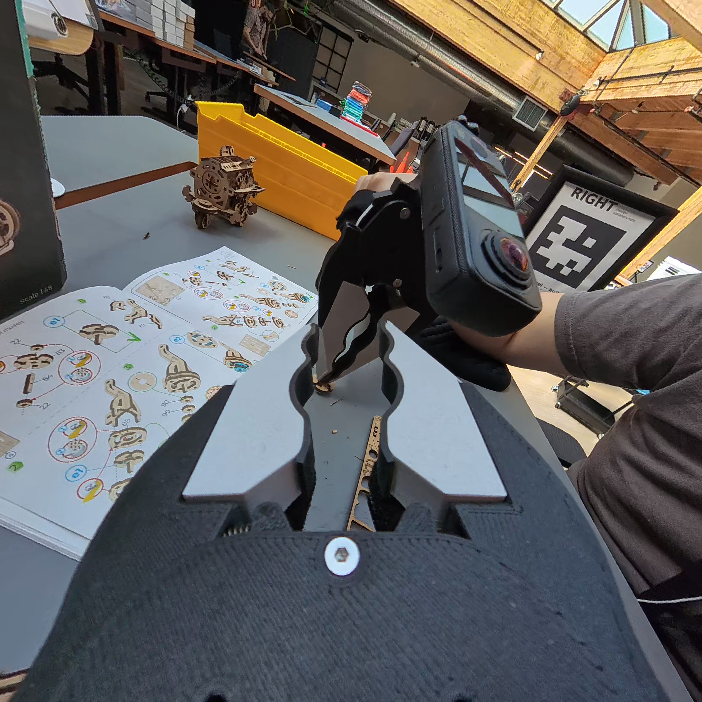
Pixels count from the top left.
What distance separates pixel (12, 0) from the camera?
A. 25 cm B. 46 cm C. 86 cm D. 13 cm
D.
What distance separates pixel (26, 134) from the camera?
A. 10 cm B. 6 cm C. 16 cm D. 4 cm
C.
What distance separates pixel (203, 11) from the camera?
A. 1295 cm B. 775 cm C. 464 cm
C.
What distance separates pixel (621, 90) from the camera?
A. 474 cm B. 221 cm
A.
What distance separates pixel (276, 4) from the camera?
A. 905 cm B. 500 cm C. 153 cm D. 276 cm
B.
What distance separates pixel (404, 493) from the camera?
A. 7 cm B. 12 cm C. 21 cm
A.
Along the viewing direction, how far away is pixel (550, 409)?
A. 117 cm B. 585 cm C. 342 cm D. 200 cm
D.
